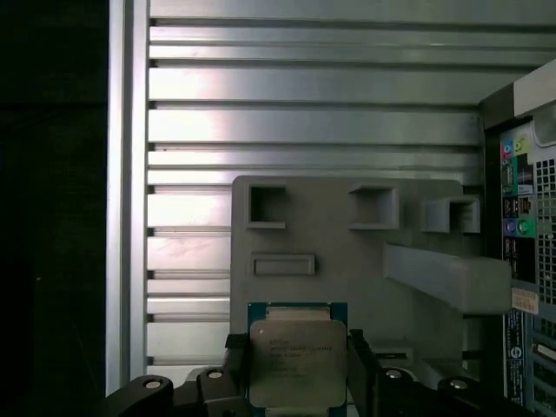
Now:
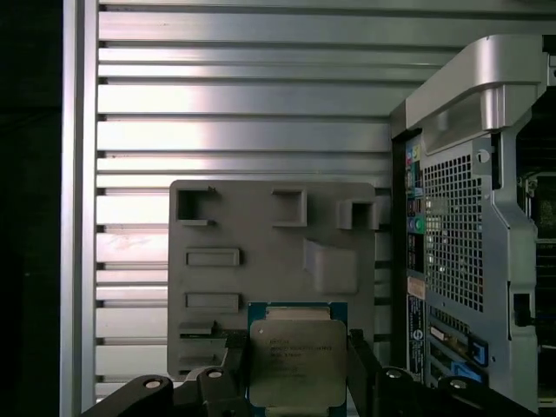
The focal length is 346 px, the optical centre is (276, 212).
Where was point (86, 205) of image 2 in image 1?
[135, 204]
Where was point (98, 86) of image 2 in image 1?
[149, 69]
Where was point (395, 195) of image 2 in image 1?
[489, 193]
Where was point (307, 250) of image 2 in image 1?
[389, 256]
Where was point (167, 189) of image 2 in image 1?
[228, 187]
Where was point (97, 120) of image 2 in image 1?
[148, 108]
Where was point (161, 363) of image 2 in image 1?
hidden
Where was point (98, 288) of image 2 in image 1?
[149, 300]
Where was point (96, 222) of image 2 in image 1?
[147, 224]
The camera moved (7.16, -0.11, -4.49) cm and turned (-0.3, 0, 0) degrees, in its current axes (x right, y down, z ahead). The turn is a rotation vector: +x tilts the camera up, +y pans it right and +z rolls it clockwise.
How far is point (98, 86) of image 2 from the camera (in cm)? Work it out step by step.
Match in image 1: (149, 69)
Lens distortion: small
Without the rotation = (149, 69) rotated by (0.3, 0, 0) degrees = (149, 67)
Shift in x = 149 - 98 = 51 px
Pixels from centre = 149 - 276 = -127 px
Depth = (focal length * move right - pixels from centre * move ahead) / shift = (346 * 7.16 - (-127) * (-4.49)) / 51 = (2477.36 - 570.23) / 51 = 1907.13 / 51 = 37.4 cm
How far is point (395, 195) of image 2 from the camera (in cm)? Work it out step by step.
Match in image 1: (489, 193)
Lens distortion: small
Without the rotation = (489, 193) rotated by (0.3, 0, 0) degrees = (489, 191)
Shift in x = 489 - 395 = 94 px
Pixels from centre = 489 - 276 = 213 px
Depth = (focal length * move right - pixels from centre * move ahead) / shift = (346 * 7.16 - 213 * (-4.49)) / 94 = (2477.36 - (-956.37)) / 94 = 3433.73 / 94 = 36.5 cm
